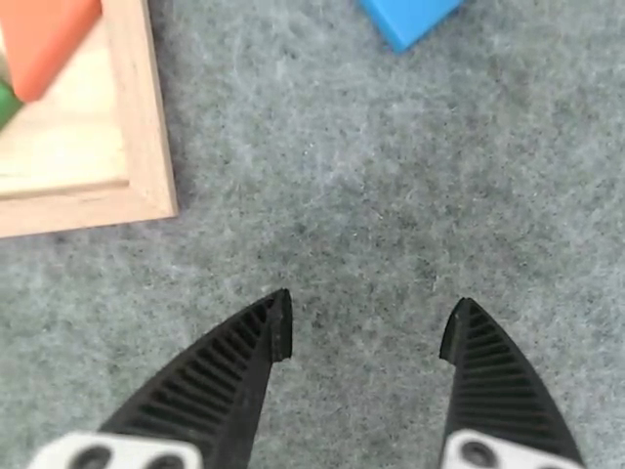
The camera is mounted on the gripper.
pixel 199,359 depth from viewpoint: 96 millimetres
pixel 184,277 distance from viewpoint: 133 millimetres
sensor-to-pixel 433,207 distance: 142 millimetres
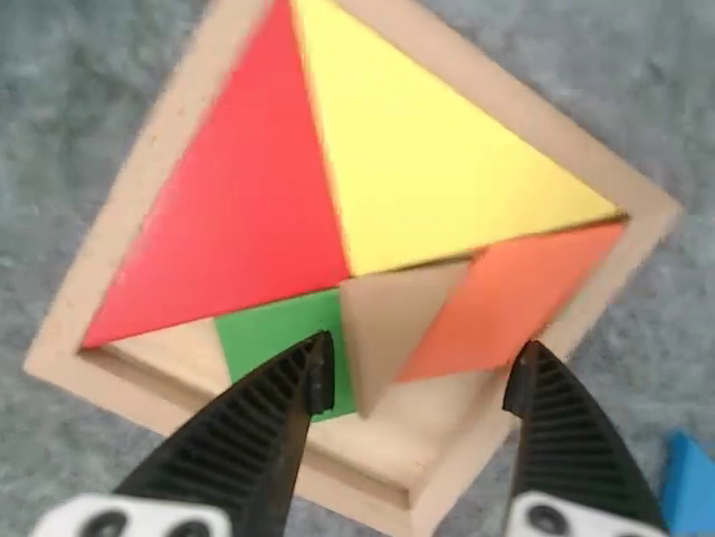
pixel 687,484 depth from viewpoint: 155 millimetres
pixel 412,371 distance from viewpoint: 134 millimetres
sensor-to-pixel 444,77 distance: 116 millimetres
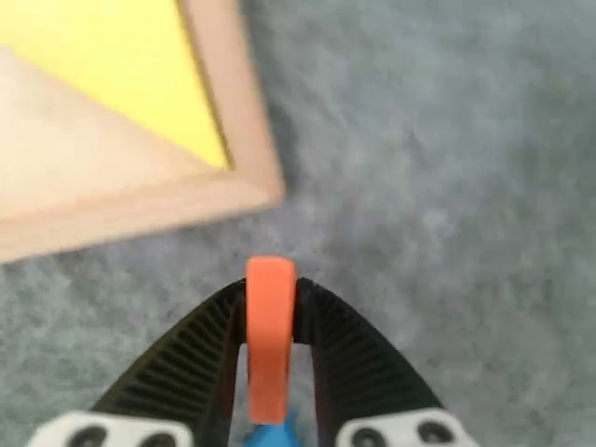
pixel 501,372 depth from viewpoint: 150 millimetres
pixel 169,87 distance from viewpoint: 98 millimetres
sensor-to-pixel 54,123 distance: 110 millimetres
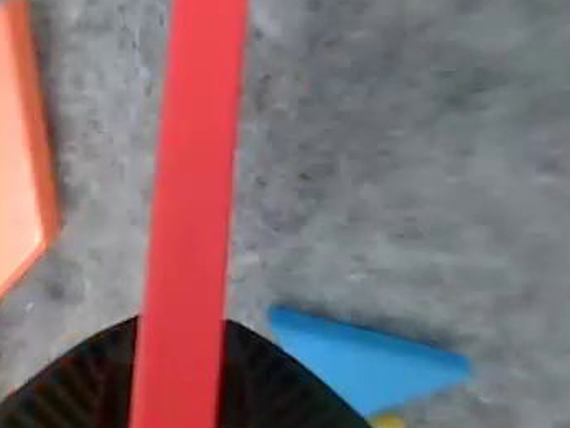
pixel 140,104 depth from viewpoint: 150 millimetres
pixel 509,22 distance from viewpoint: 146 millimetres
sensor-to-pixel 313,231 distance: 164 millimetres
